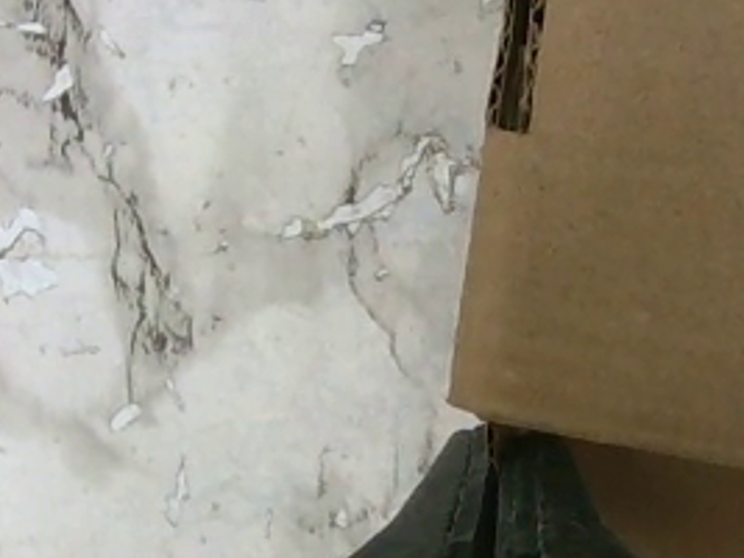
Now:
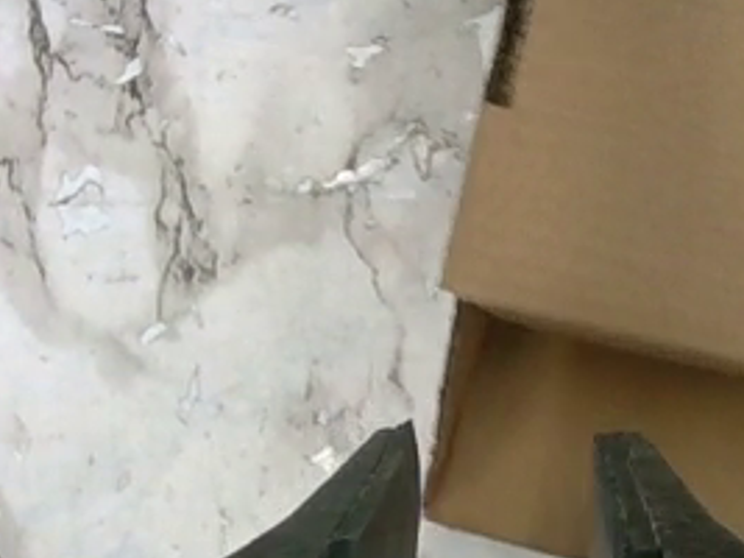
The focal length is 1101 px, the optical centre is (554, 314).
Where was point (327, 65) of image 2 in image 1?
[309, 63]
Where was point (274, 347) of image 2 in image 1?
[273, 432]
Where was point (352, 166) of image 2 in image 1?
[352, 198]
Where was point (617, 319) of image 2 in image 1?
moved
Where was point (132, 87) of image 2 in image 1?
[64, 105]
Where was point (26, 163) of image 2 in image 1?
out of view
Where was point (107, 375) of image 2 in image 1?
[76, 468]
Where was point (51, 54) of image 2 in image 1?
out of view
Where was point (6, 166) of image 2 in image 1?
out of view
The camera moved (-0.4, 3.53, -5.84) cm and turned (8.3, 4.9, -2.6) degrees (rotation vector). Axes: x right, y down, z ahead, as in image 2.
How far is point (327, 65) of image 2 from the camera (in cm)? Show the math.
Match in image 1: (309, 63)
Lens distortion: small
With the camera's turn undone = (309, 63) rotated by (-8.3, -4.9, 2.6) degrees = (223, 210)
Shift in y = 210 − 65 = 145 px
Pixels from centre = 210 − 314 = -104 px
Depth = (focal length × move down − pixels from centre × move ahead) / shift = (1101 × 3.53 − (-104) × (-5.84)) / 145 = (3886.53 − 607.36) / 145 = 3279.17 / 145 = 22.6 cm
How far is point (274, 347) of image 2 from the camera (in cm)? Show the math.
Match in image 1: (273, 432)
Lens distortion: small
With the camera's turn undone = (273, 432) rotated by (-8.3, -4.9, 2.6) degrees = (152, 587)
Shift in y = 587 − 347 = 240 px
Pixels from centre = 587 − 314 = 273 px
Depth = (focal length × move down − pixels from centre × move ahead) / shift = (1101 × 3.53 − 273 × (-5.84)) / 240 = (3886.53 − (-1594.32)) / 240 = 5480.85 / 240 = 22.8 cm
